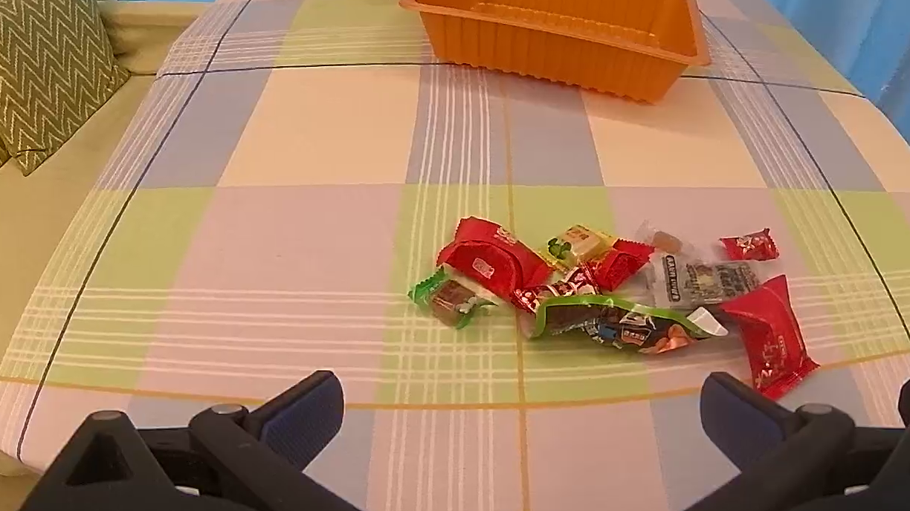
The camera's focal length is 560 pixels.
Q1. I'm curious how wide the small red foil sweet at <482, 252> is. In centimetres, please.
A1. My estimate is 3.5 cm.

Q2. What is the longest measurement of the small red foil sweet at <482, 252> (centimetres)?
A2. It comes to about 6.0 cm.

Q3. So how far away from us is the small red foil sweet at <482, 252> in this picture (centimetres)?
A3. About 33.1 cm from the camera.

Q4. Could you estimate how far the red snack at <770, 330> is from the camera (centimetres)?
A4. 29.1 cm from the camera.

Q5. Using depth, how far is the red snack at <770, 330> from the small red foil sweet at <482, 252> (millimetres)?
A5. Just about 175 mm.

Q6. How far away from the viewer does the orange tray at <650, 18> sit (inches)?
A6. Approximately 23.1 in.

